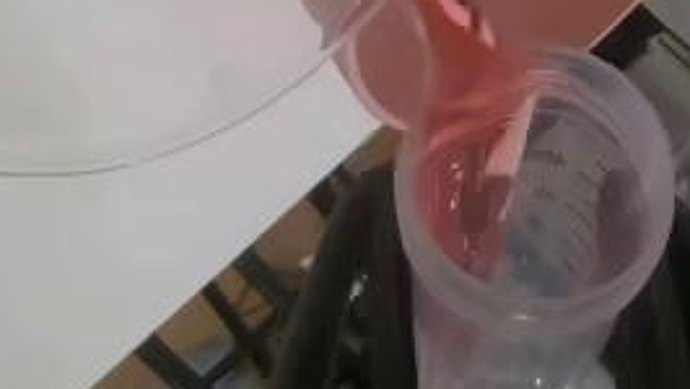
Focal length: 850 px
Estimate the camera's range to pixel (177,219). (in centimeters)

34.2 cm

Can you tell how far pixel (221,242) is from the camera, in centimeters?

37.7 cm

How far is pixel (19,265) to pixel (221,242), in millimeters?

95 mm

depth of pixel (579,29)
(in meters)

0.267 m

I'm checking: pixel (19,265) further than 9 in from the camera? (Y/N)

Y

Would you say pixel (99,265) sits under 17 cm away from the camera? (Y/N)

N

